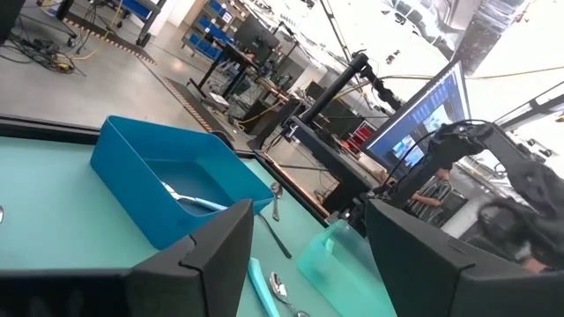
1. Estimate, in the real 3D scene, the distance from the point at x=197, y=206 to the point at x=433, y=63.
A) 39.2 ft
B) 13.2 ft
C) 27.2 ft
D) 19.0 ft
B
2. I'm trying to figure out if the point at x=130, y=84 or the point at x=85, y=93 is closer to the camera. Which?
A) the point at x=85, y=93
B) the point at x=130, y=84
A
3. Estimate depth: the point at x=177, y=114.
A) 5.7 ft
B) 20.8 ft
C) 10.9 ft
C
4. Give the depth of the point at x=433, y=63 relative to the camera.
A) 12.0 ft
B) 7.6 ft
A
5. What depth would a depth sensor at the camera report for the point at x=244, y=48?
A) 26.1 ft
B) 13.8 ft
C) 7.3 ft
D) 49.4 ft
B
